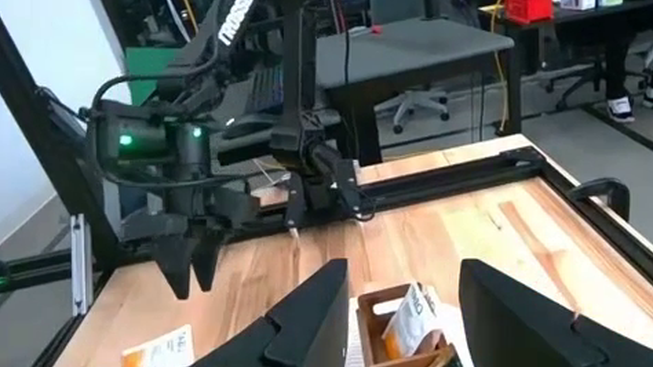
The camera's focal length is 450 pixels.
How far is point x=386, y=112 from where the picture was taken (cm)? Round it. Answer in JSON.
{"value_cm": 364}
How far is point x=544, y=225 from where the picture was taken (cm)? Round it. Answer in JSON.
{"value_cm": 60}
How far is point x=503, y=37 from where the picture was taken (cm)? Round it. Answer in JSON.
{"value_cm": 107}
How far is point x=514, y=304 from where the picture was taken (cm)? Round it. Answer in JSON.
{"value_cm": 7}
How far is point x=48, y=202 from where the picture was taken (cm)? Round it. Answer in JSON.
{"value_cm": 307}
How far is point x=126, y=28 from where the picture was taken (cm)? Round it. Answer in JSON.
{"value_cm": 374}
